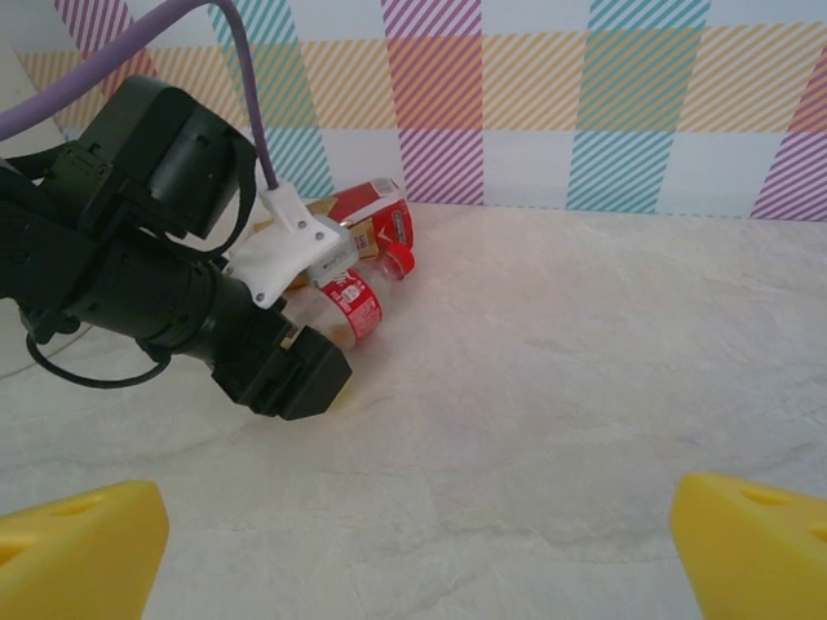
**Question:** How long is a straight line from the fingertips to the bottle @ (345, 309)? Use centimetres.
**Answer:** 30.6cm

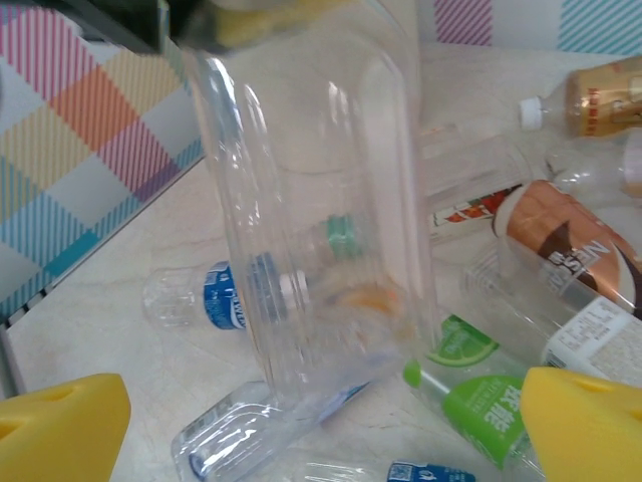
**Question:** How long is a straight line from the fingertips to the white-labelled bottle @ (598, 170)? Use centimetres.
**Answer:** 31.3cm

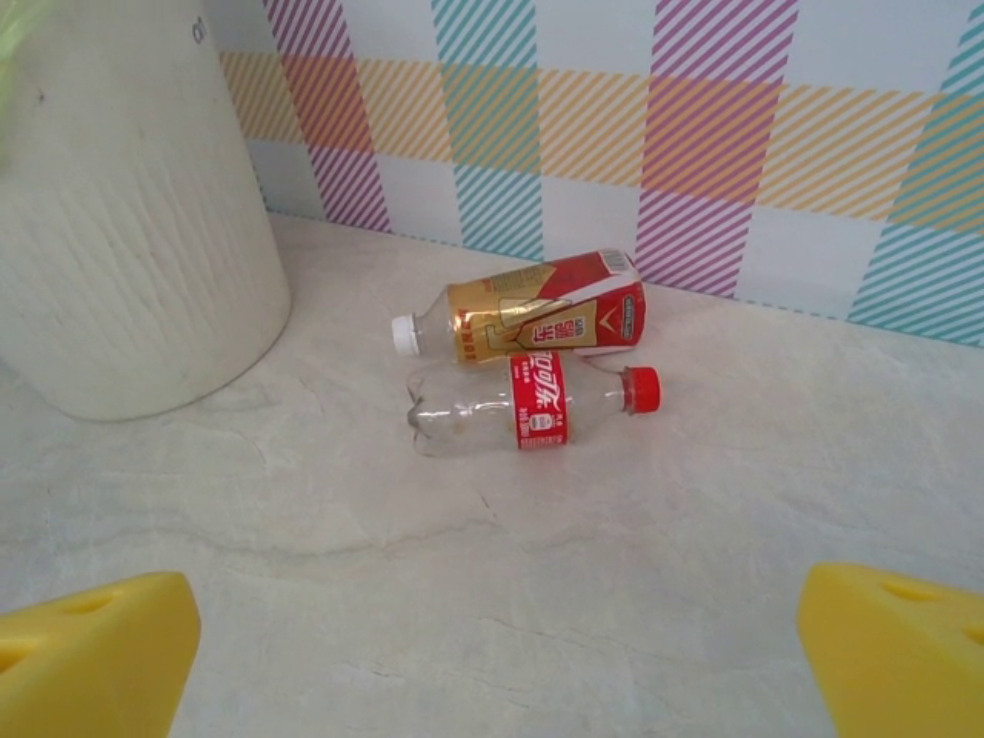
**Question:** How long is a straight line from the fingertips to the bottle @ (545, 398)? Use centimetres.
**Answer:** 27.5cm

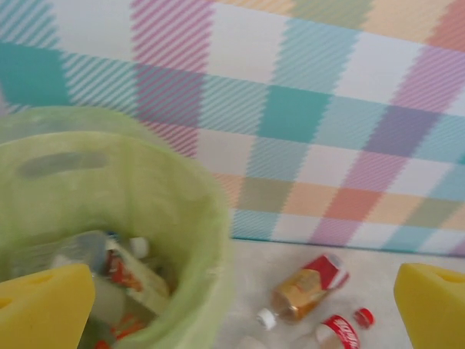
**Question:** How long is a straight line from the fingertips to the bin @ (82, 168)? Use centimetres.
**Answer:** 31.9cm

